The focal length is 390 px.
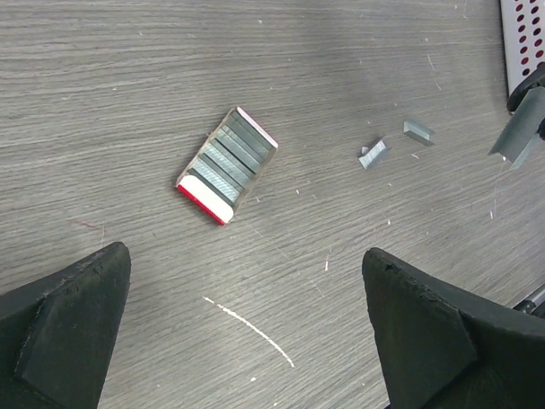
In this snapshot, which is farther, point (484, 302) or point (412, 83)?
point (412, 83)

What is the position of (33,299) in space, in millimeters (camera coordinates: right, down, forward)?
(-56, 22, 87)

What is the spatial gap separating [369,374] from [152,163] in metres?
0.216

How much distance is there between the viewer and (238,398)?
229 mm

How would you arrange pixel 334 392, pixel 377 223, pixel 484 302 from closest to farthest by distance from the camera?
pixel 484 302 < pixel 334 392 < pixel 377 223

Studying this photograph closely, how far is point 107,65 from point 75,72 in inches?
0.74

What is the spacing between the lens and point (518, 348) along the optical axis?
6.5 centimetres

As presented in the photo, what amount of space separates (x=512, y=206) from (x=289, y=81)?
1.012ft

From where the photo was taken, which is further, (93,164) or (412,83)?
(412,83)

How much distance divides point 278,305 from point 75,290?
17.1 cm

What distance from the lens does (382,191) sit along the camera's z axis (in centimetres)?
33.1

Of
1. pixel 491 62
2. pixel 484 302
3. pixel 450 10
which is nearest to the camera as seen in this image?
pixel 484 302

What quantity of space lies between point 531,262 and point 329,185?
0.297 meters

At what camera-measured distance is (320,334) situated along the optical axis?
27.0 centimetres

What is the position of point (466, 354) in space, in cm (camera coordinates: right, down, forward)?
(3.9, 3.0, 7.9)

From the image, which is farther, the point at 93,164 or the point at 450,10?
the point at 450,10

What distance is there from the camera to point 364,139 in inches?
13.01

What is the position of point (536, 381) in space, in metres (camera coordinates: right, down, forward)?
(0.040, 0.027, 0.061)

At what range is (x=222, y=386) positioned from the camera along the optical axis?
0.225 m

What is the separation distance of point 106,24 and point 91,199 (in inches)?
4.19

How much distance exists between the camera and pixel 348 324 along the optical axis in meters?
0.286

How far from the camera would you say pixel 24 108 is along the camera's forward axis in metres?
0.193

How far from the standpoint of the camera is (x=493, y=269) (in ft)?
1.317
